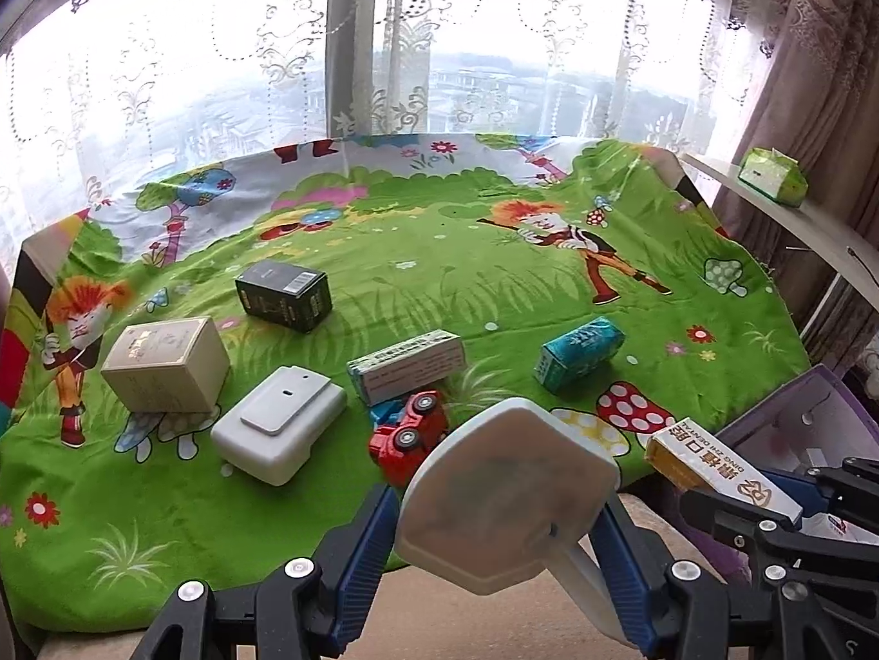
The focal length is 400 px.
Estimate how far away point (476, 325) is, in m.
0.329
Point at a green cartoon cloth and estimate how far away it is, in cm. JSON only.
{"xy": [434, 276], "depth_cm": 37.1}
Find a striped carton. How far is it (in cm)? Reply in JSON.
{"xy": [408, 367], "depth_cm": 24.8}
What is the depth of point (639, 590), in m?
0.072
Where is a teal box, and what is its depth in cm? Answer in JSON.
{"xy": [579, 354], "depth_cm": 27.5}
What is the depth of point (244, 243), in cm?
39.8
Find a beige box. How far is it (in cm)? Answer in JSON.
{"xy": [167, 363], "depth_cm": 20.0}
